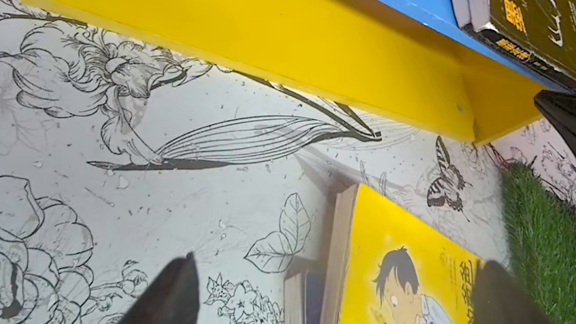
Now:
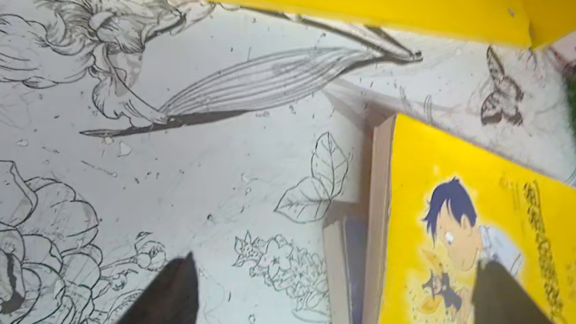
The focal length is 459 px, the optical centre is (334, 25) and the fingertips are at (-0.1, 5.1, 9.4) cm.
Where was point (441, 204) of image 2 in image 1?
[389, 269]
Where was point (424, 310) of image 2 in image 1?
out of view
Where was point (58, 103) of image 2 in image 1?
[71, 133]
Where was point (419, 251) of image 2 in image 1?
[368, 309]
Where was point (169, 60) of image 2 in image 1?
[168, 108]
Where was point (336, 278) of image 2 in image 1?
out of view
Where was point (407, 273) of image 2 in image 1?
out of view
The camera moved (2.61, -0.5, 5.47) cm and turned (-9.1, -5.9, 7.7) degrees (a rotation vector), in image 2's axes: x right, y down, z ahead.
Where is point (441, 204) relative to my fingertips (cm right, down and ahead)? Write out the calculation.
Same point in image 1: (389, 269)
Lens distortion: small, but non-square pixels can throw off triangulation
Depth by eye ≈ 30.2 cm
Right of the camera ≈ 7.1 cm
Down from the camera ≈ 11.0 cm
Offset = (right, down, depth) - fingertips = (7.1, 11.0, 30.2) - (-0.1, 5.1, 9.4) = (7.2, 5.9, 20.8) cm
Is that point where the fingertips would close? no
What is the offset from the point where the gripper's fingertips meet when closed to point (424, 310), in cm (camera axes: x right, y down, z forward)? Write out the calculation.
Same point in image 1: out of view, so can't triangulate
Depth by eye ≈ 26.8 cm
Right of the camera ≈ 5.3 cm
Down from the camera ≈ 15.6 cm
Offset = (right, down, depth) - fingertips = (5.3, 15.6, 26.8) - (-0.1, 5.1, 9.4) = (5.4, 10.5, 17.4) cm
Is that point where the fingertips would close? no
